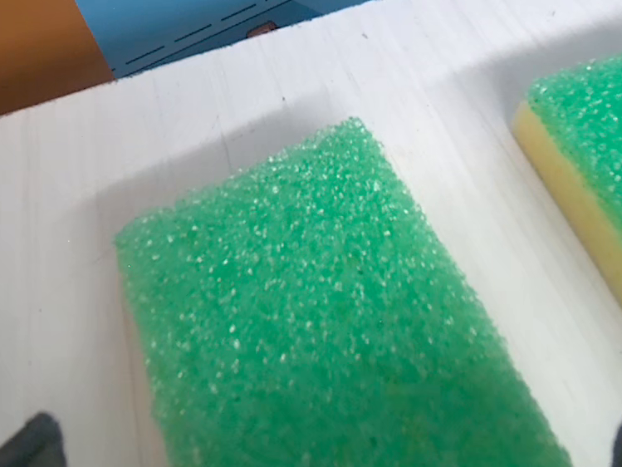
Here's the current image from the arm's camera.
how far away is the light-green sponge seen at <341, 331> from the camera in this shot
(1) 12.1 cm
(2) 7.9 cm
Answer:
1
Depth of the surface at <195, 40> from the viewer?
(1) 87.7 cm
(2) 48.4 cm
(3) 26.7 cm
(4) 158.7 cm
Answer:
2
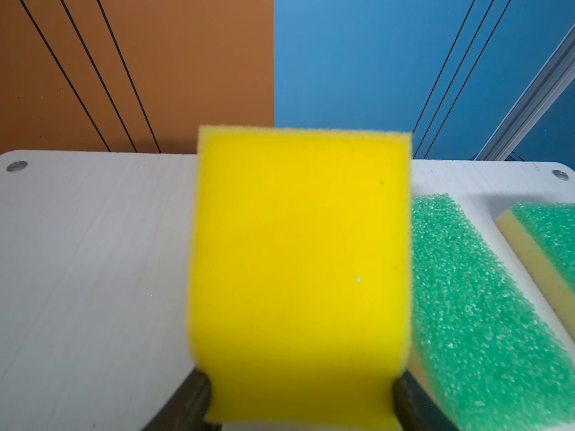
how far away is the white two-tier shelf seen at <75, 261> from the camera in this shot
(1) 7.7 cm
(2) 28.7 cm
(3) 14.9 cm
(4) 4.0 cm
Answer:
3
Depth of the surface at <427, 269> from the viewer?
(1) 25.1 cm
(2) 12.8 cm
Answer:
2
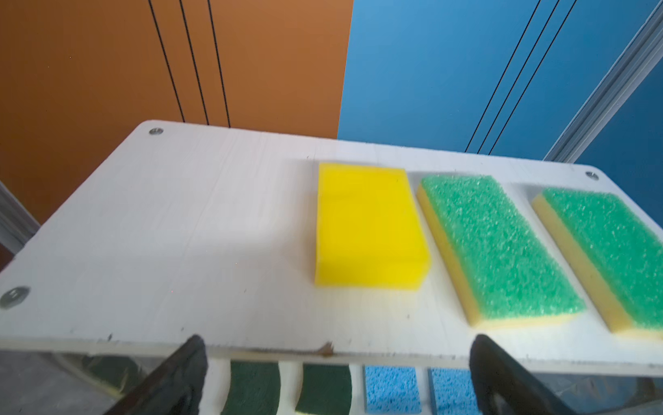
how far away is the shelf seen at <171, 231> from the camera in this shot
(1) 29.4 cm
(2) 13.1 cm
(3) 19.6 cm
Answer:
3
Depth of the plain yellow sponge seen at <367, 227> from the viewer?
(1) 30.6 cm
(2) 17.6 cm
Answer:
2
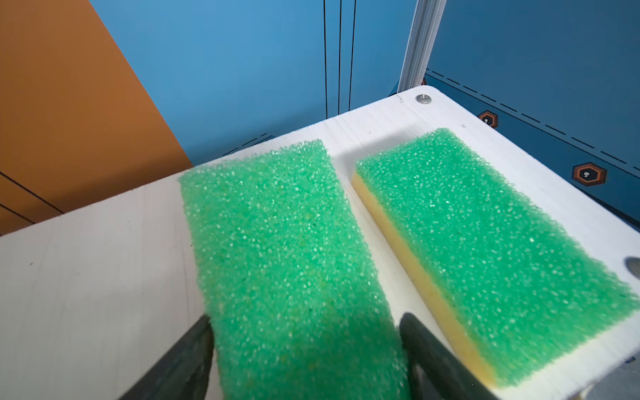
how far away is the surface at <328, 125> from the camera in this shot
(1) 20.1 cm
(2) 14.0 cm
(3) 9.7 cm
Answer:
1
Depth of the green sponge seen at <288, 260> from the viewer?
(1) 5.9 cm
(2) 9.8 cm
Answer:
2
